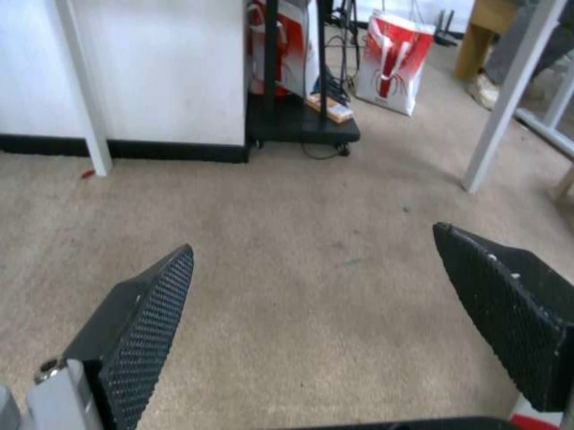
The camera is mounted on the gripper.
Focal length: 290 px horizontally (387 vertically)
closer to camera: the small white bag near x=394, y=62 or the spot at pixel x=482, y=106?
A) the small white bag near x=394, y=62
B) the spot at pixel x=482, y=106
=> A
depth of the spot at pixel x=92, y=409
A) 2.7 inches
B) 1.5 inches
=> A
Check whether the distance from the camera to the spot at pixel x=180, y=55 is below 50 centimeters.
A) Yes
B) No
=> B
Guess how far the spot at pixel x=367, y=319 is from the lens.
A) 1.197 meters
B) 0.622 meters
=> B
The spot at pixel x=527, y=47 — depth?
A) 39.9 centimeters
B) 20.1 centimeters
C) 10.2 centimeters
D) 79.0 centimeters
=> D
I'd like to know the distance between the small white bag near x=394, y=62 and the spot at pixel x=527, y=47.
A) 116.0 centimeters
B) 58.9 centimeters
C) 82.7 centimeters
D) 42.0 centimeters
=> B
